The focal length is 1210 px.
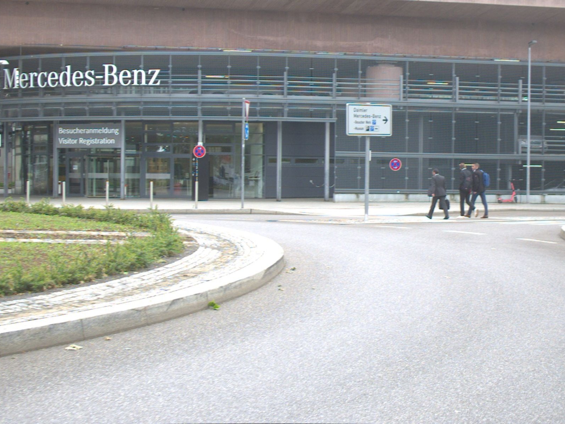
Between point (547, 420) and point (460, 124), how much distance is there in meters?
54.4

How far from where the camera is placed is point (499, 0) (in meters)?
62.8

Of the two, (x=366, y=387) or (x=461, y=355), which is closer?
(x=366, y=387)

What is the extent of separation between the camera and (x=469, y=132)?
61.1 meters

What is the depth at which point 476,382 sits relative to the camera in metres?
8.79

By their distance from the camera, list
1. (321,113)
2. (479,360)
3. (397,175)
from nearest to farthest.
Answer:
(479,360) → (321,113) → (397,175)

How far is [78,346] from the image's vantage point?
377 inches

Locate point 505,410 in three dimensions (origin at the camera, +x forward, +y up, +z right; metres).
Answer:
(7.80, -1.26, 1.43)

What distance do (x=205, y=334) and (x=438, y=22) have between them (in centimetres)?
5770

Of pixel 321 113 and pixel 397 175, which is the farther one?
pixel 397 175

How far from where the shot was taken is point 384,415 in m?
7.52

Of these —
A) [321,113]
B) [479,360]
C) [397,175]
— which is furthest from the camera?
[397,175]

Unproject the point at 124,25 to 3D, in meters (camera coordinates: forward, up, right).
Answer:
(62.47, 9.60, -8.18)

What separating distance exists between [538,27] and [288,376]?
61.7 m

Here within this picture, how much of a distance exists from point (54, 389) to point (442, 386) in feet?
8.98

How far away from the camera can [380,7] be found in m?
64.0

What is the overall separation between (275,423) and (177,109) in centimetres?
5584

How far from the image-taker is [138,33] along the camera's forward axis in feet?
206

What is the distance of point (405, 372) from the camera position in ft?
30.1

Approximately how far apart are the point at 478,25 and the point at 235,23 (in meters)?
13.7

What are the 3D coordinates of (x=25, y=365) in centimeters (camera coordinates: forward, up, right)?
(888, -112, -189)

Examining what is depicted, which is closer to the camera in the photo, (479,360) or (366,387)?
(366,387)

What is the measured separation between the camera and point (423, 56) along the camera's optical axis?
217ft
